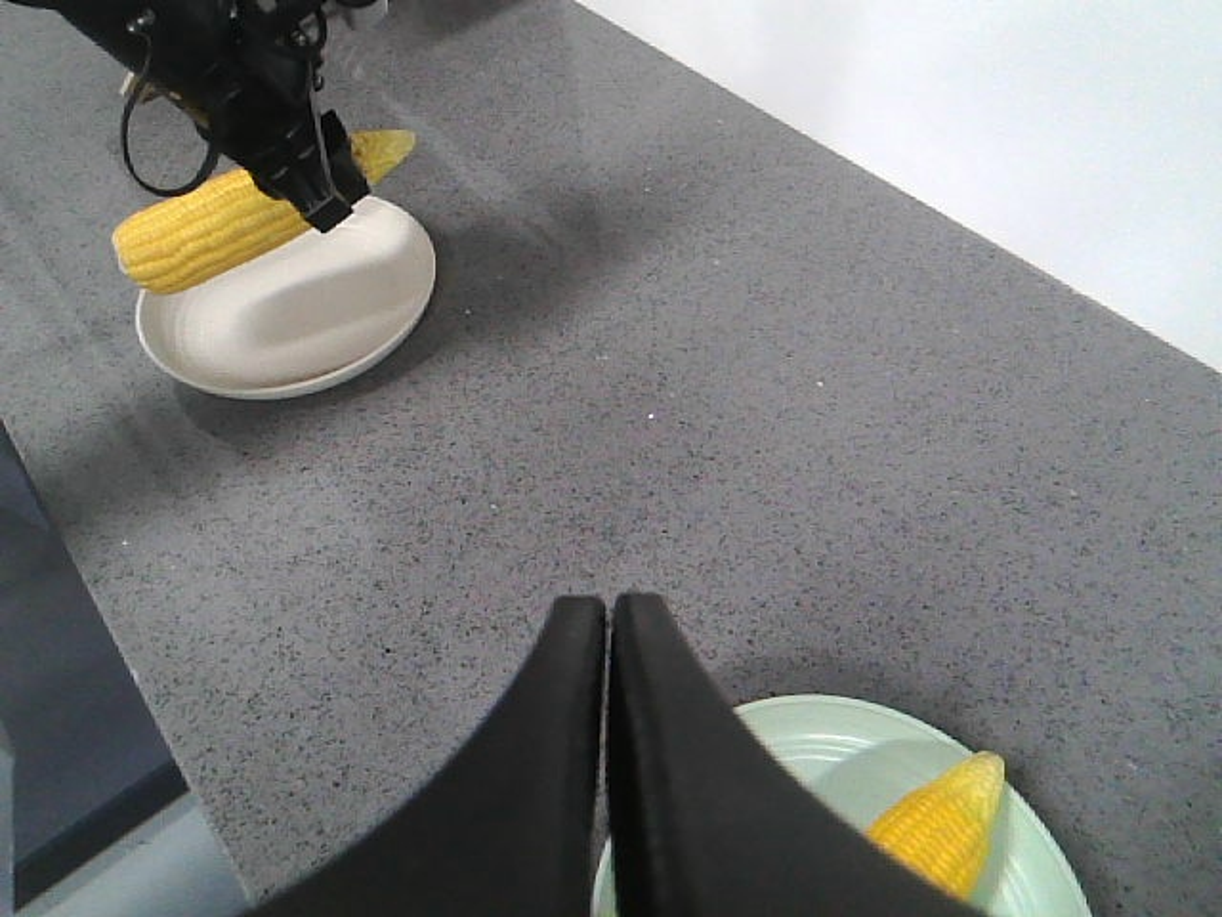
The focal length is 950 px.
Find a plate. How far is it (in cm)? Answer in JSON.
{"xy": [302, 316], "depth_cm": 61.7}
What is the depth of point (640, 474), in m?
0.53
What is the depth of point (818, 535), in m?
0.50
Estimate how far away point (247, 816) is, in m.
0.42
